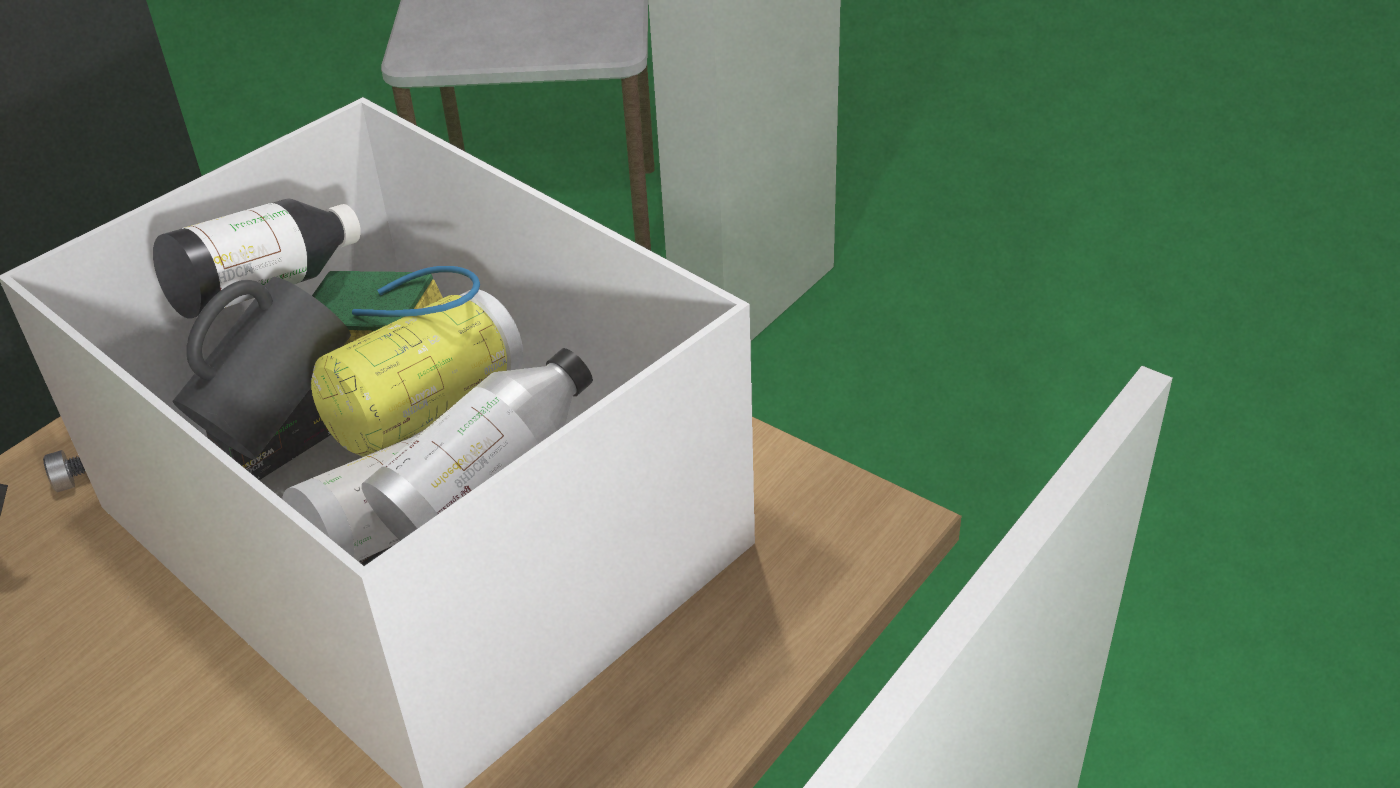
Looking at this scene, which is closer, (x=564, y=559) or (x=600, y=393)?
(x=564, y=559)

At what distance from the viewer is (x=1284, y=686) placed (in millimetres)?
1946

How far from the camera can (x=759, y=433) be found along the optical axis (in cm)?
113.8

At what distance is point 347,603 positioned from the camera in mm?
788

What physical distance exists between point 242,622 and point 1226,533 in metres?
1.606

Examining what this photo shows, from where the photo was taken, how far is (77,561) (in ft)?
3.493

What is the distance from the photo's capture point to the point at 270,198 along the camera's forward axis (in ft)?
3.572

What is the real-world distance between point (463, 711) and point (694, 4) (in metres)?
1.422

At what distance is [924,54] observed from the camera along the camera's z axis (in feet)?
10.740

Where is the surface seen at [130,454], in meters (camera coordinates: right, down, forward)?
(-0.376, 0.040, 0.957)

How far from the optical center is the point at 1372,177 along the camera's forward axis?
2836 mm

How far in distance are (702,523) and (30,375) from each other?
32.80 inches

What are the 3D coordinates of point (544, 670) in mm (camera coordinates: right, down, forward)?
(-98, 175, 916)

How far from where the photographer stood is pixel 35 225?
1398 millimetres

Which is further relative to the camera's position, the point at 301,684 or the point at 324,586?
the point at 301,684

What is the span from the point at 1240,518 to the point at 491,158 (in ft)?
5.416

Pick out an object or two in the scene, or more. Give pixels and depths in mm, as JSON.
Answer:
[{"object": "jar", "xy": [412, 372], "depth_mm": 957}, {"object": "bottle", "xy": [249, 250], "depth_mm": 998}]

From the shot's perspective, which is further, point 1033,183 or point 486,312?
point 1033,183
